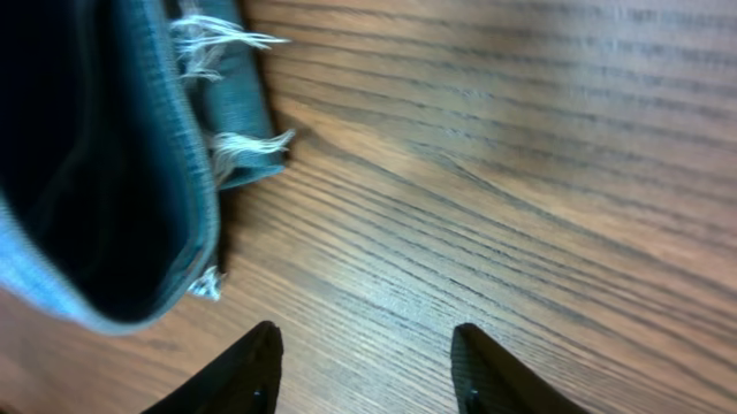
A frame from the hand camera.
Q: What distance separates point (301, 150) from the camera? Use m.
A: 0.156 meters.
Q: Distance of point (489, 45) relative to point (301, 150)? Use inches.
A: 3.2 inches.
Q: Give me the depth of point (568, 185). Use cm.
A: 12.5 centimeters.
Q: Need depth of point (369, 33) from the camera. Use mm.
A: 133 millimeters.
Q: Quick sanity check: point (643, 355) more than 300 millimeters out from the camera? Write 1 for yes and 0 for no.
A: 0
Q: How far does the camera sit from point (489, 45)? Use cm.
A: 12.1 centimeters.
